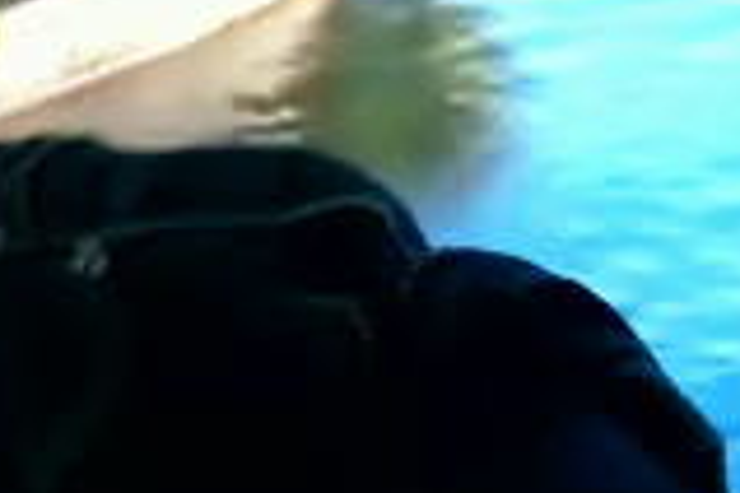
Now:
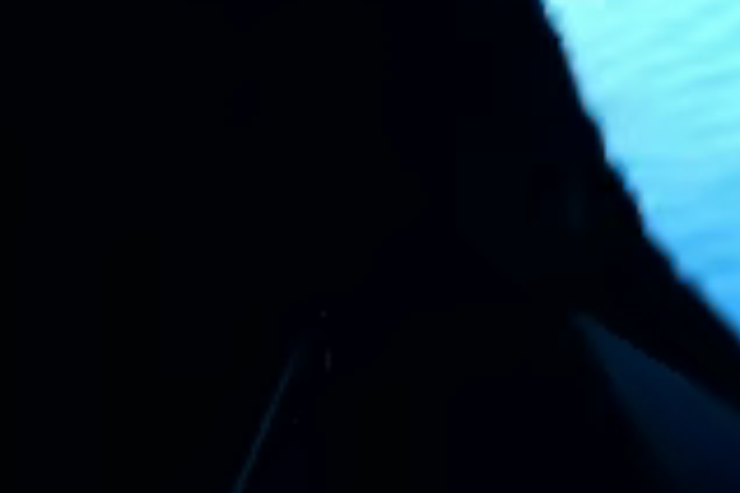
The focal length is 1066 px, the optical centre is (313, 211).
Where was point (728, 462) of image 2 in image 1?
on the gripper
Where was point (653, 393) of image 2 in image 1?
on the gripper
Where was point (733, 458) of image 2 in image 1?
on the gripper
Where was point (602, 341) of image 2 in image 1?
on the gripper
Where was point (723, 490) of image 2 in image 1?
on the gripper
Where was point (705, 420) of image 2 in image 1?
on the gripper
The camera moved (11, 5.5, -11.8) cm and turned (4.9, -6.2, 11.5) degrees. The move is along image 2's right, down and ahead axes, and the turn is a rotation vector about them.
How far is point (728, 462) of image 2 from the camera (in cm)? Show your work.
Match in image 1: it moves with the camera, so can't triangulate
Estimated depth ≈ 11.4 cm
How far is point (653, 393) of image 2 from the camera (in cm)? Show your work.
Match in image 1: it moves with the camera, so can't triangulate
Estimated depth ≈ 13.2 cm
